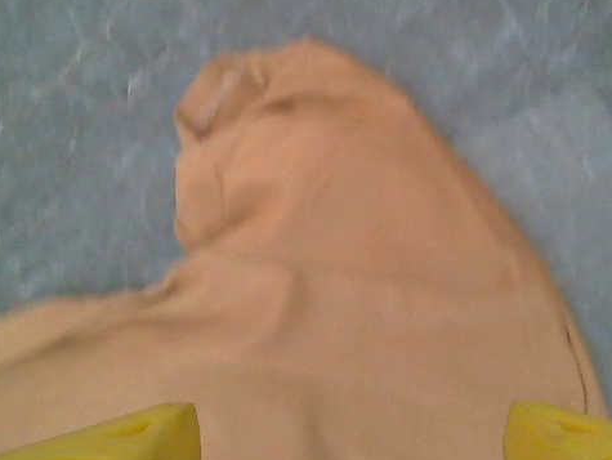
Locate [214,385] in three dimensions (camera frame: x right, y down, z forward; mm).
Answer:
(-45, 78, 255)

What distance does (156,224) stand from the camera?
0.949 feet

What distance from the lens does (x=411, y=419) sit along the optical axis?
0.749 ft

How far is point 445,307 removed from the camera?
222 mm

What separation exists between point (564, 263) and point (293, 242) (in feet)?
0.410

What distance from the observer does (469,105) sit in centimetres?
23.3

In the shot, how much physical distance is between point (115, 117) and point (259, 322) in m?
0.148

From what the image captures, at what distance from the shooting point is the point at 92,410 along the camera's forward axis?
280 millimetres

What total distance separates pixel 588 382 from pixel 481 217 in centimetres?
8.9

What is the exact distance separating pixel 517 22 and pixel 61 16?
0.850 feet

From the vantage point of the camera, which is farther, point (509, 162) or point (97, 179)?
point (97, 179)

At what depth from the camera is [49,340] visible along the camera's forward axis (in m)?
0.294

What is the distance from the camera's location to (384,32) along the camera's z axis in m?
0.247

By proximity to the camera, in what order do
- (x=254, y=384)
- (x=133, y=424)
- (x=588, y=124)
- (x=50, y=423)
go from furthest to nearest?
(x=50, y=423) > (x=254, y=384) > (x=588, y=124) > (x=133, y=424)

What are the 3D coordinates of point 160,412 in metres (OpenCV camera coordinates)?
(-0.024, 0.031, 0.086)

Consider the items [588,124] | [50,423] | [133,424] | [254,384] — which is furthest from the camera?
[50,423]

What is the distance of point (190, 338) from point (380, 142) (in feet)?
0.446

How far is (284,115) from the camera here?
0.239 m

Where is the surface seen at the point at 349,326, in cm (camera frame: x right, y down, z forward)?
(2.1, 4.6, 24.0)

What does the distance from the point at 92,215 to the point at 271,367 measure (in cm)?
14.2

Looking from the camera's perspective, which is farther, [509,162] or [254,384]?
[254,384]

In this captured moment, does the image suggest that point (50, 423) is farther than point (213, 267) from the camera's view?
Yes

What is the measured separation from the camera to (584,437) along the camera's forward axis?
0.232 feet
